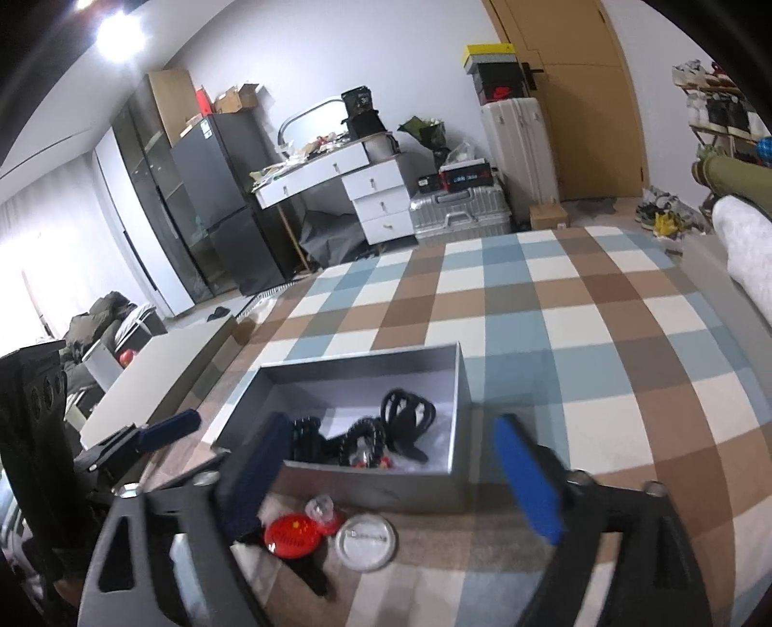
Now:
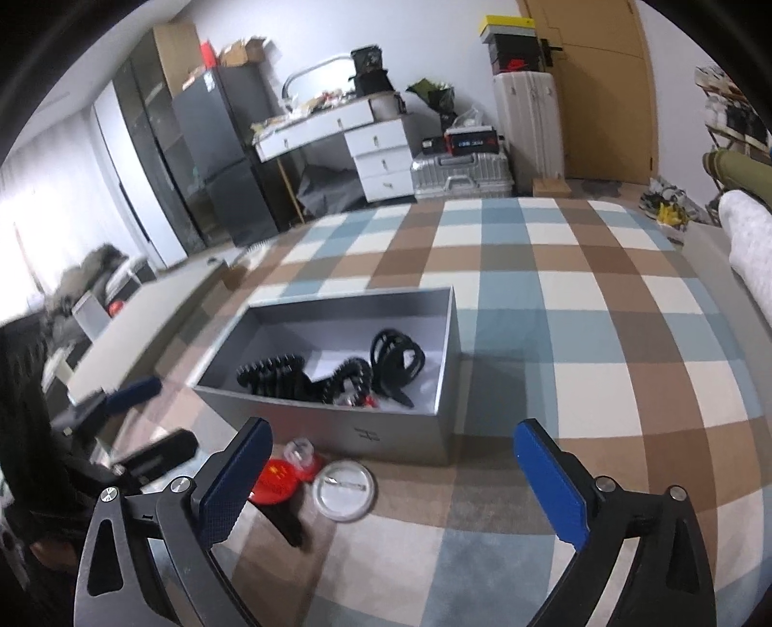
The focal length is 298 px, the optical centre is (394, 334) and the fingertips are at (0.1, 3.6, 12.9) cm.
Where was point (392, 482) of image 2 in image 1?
[412, 532]
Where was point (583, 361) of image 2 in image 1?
[591, 397]
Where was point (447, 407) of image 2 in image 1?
[460, 459]
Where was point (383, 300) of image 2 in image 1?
[391, 359]
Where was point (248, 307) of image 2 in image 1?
[260, 368]
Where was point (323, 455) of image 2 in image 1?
[344, 509]
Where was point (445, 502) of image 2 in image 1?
[464, 548]
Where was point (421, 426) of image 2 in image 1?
[436, 482]
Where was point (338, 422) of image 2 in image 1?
[356, 482]
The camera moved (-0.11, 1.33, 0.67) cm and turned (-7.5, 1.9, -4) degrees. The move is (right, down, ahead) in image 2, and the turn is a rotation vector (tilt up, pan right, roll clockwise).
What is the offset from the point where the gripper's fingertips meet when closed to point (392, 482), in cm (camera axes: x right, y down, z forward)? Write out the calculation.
In image 1: (412, 532)
Lens distortion: too large to triangulate
Estimated depth ≈ 17.2 cm
Right of the camera ≈ -0.1 cm
Down from the camera ≈ 9.3 cm
Offset = (right, down, depth) - fingertips = (-0.1, 9.3, 17.2) - (0.1, 3.6, 12.9) = (-0.2, 5.7, 4.3) cm
Between the fingers? no
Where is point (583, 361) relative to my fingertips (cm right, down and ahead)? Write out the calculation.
In image 1: (591, 397)
Lens distortion: too large to triangulate
Estimated depth ≈ 19.7 cm
Right of the camera ≈ 14.6 cm
Down from the camera ≈ 2.0 cm
Offset = (right, down, depth) - fingertips = (14.6, 2.0, 19.7) - (0.1, 3.6, 12.9) = (14.5, -1.6, 6.8) cm
Between the fingers? no
